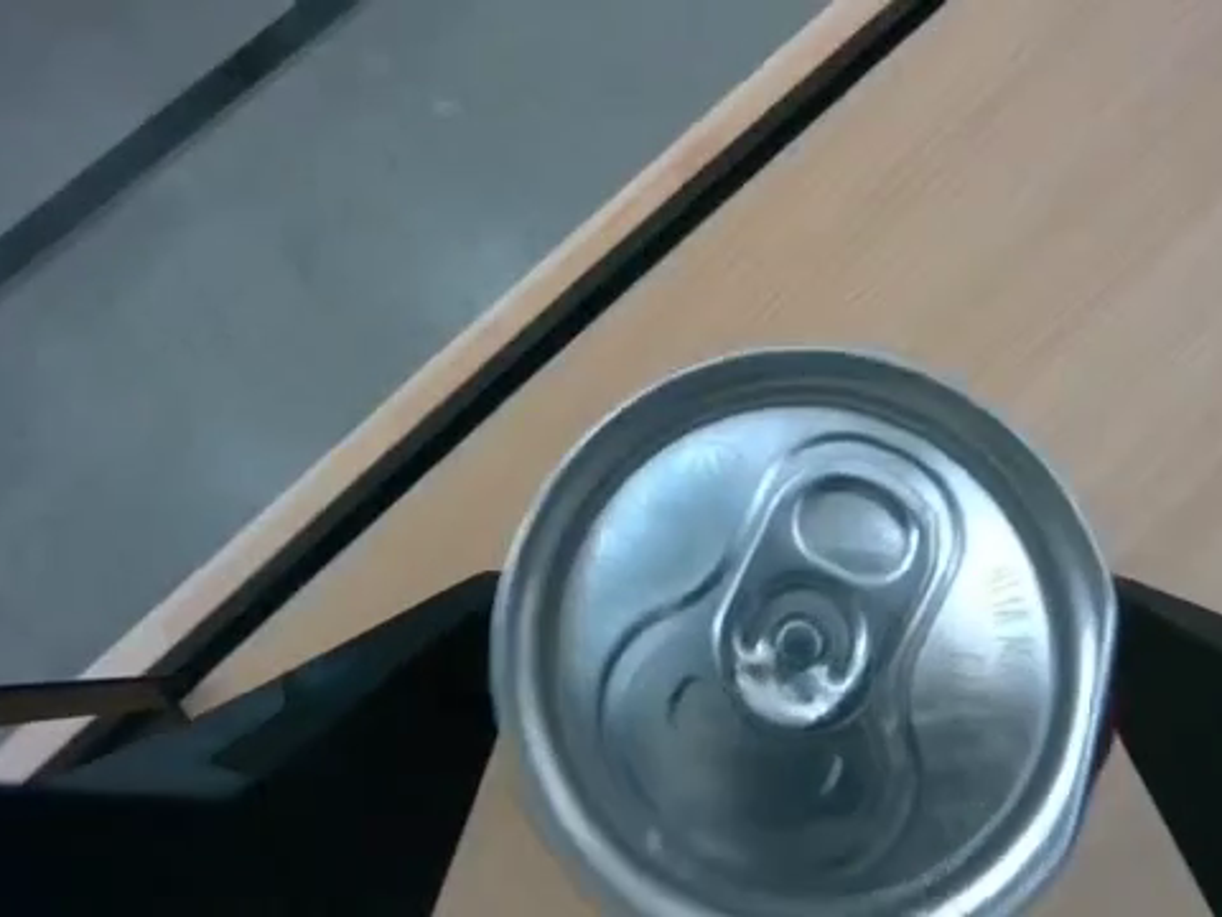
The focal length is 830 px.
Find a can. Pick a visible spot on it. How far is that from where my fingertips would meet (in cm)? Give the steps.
Where the fingertips would meet: pixel (806, 610), depth ≈ 11.0 cm
Can: pixel (805, 615), depth ≈ 8.6 cm
Forward = object depth − fingertip depth = 8.6 − 11.0 = -2.4 cm
Right of the fingertips ≈ -0.2 cm
Down from the fingertips ≈ -0.3 cm
Straight-line distance = √(forward² + right² + down²) = √((-2.4)² + (-0.2)² + (-0.3)²) = 2.4 cm
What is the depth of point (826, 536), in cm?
8.8
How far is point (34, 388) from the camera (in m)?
1.199
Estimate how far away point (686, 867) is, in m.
0.082
